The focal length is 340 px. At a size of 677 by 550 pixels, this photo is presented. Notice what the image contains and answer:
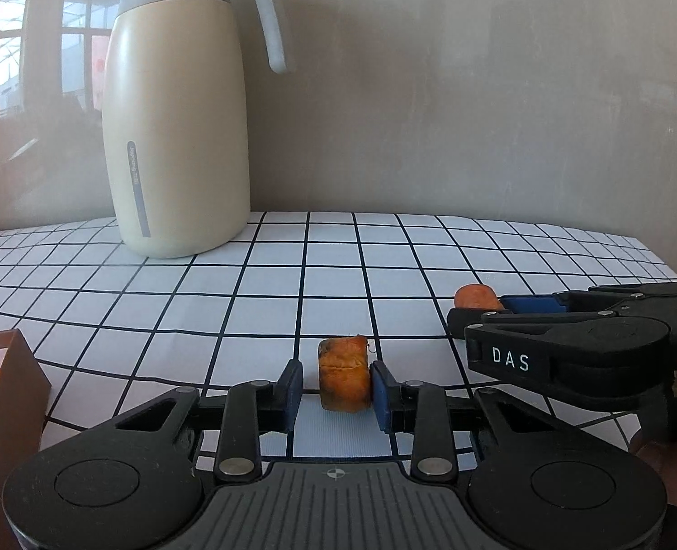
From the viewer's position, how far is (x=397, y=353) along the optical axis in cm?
19.4

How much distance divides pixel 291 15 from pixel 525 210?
0.362 m

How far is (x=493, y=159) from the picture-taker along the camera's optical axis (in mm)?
354

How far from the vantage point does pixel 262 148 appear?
0.339m

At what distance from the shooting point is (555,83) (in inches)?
11.76

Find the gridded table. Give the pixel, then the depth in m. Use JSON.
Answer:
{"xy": [381, 255], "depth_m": 0.291}

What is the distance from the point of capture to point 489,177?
1.198ft

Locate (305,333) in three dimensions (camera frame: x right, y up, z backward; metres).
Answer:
(-0.021, -0.036, -0.205)

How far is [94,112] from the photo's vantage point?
293 mm

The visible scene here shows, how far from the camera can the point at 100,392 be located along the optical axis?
15.0 centimetres

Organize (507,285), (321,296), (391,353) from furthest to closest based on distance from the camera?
(507,285) > (321,296) > (391,353)

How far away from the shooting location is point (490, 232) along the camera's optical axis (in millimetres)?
347

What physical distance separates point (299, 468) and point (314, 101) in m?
0.338

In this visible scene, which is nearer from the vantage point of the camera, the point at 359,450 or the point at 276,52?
the point at 359,450

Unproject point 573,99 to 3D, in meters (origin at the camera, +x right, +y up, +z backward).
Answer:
(0.294, 0.225, -0.306)

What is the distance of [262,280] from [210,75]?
16.7 cm

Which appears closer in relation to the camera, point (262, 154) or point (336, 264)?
point (336, 264)

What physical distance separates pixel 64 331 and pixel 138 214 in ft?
0.366

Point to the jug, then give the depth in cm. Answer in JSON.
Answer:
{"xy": [178, 133], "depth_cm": 21.9}
